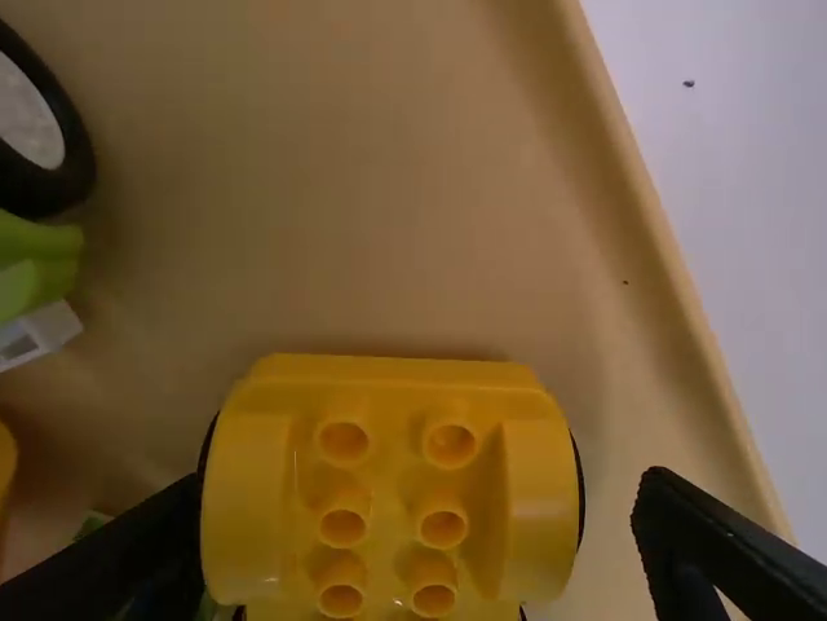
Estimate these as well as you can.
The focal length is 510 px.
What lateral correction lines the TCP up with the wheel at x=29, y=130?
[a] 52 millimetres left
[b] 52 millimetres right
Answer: a
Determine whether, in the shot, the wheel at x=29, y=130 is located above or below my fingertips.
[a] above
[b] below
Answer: a
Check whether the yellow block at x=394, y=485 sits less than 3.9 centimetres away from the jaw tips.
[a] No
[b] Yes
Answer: b
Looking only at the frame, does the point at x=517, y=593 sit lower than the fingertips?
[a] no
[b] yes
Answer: b
